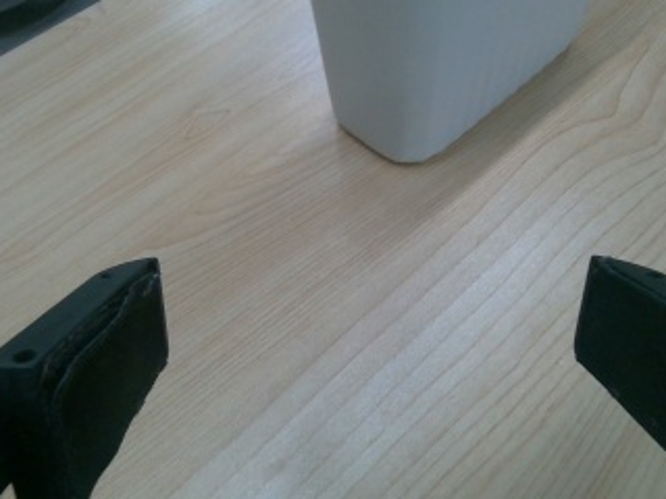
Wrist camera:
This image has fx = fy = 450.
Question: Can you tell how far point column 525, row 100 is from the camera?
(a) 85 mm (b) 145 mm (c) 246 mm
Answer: c

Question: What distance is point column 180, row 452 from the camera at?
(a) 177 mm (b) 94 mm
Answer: a

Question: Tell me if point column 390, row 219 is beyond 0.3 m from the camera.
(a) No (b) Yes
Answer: a

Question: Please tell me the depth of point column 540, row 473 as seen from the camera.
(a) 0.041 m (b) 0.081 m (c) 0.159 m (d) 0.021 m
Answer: c

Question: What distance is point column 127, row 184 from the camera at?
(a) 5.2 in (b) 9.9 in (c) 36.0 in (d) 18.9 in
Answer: b

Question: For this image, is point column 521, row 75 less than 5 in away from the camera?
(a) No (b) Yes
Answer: a

